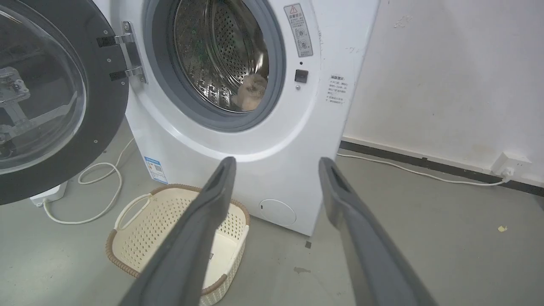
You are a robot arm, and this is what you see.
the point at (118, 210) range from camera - 69.2 centimetres.
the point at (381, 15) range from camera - 68.8 centimetres.
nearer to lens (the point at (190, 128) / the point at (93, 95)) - The point at (93, 95).
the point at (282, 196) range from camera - 55.6 centimetres.
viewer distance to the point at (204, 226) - 7.2 centimetres.
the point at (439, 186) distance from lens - 84.2 centimetres.
